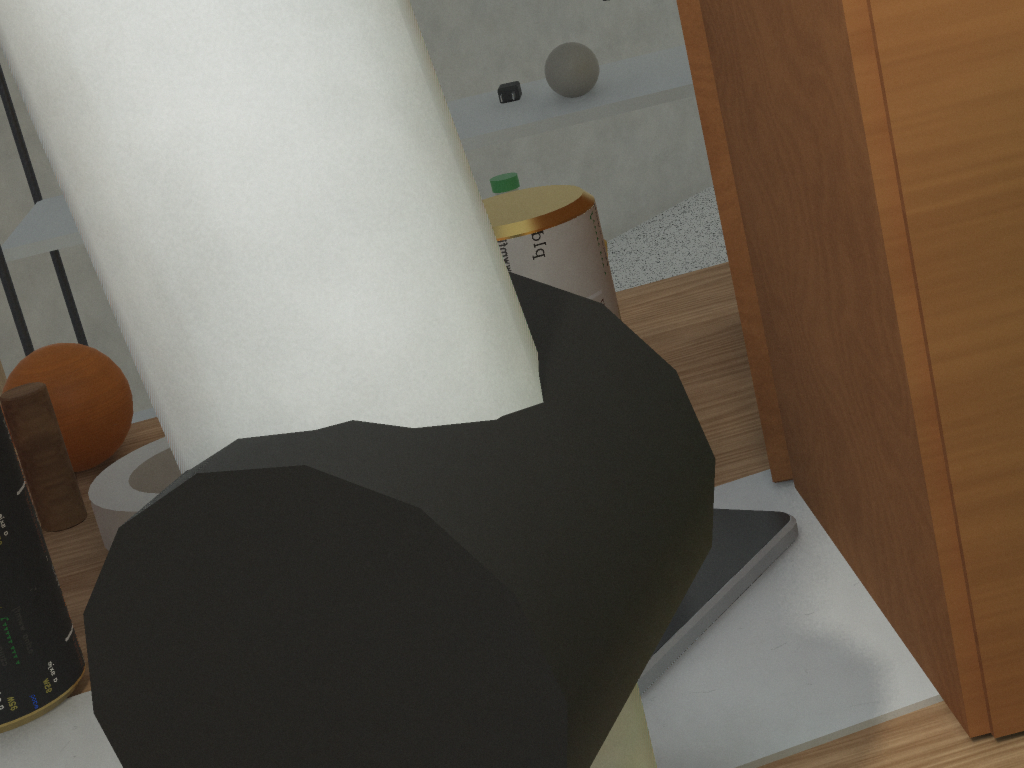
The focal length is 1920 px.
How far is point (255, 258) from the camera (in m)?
0.37
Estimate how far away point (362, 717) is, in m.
0.38
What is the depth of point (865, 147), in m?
0.50
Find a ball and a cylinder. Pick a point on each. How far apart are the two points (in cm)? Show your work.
Ball: pixel (81, 398), depth ≈ 95.5 cm
Cylinder: pixel (43, 456), depth ≈ 89.7 cm
Gap across the image ≈ 2.7 cm
Depth gap = 95.5 − 89.7 = 5.8 cm
Total distance = √(gap across the image² + depth gap²) = √(2.7² + 5.8²) = 6.4 cm
